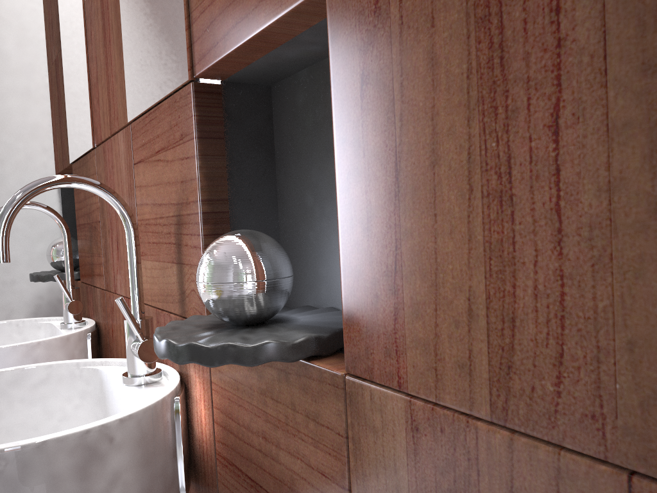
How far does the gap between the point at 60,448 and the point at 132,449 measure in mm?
88

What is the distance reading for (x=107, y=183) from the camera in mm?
1181

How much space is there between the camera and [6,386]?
3.05ft

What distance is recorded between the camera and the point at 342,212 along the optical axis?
47cm

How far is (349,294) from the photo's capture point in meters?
0.46

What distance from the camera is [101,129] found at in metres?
1.19

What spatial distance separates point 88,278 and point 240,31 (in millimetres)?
1029

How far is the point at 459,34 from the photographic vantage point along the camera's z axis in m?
0.35

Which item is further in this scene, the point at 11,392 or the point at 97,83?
the point at 97,83

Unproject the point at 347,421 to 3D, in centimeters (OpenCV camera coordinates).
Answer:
(2, 15, 48)

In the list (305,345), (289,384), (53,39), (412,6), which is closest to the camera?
(412,6)

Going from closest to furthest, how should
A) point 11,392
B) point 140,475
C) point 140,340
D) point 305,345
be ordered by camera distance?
point 305,345 < point 140,475 < point 140,340 < point 11,392

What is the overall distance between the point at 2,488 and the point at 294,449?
30 cm

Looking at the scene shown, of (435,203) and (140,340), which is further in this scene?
(140,340)

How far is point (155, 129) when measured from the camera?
88 centimetres

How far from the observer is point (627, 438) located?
10.8 inches

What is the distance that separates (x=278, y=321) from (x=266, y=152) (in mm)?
283

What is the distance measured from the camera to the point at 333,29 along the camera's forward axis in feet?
1.50

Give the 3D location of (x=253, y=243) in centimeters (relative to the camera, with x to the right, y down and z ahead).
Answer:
(-8, 0, 58)

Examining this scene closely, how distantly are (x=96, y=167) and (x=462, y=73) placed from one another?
1099 millimetres

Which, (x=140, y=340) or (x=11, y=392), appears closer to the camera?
(x=140, y=340)

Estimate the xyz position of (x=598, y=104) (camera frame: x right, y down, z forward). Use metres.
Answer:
(0.13, -0.07, 0.27)

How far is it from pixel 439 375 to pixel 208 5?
520 millimetres
